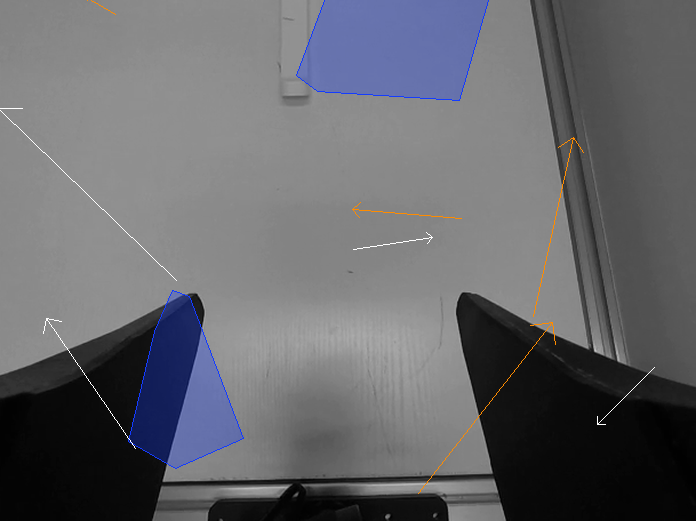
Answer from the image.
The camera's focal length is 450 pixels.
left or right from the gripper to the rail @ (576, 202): right
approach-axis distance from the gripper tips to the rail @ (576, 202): 25.2 cm
